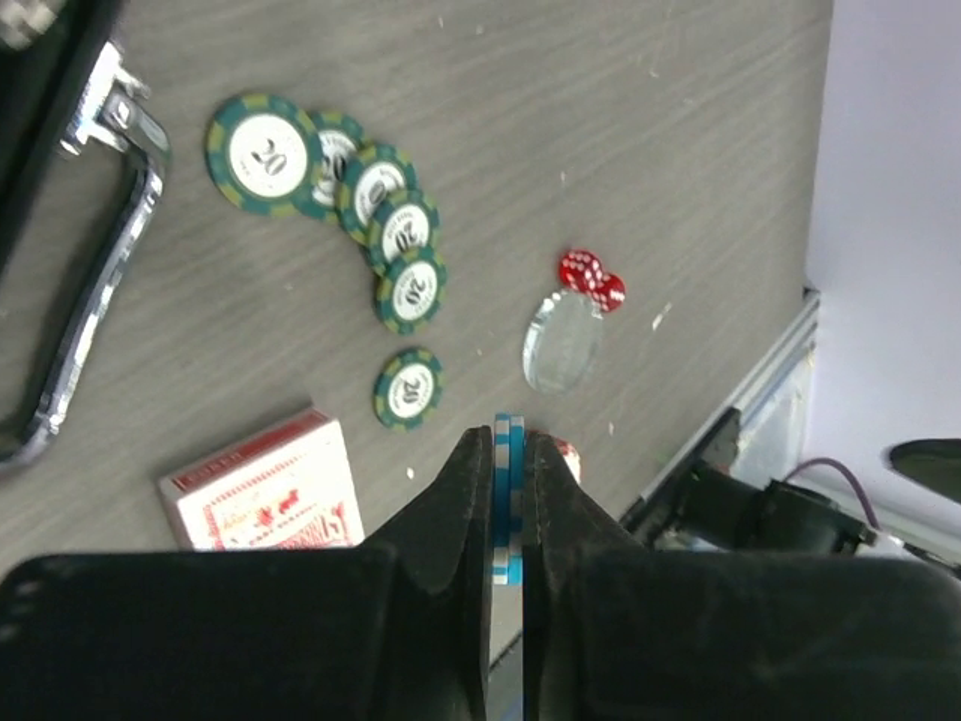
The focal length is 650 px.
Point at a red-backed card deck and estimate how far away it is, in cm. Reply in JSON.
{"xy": [265, 496], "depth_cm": 24.2}
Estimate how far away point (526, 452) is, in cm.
12.5
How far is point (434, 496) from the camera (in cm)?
9.9
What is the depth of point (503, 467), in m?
0.124
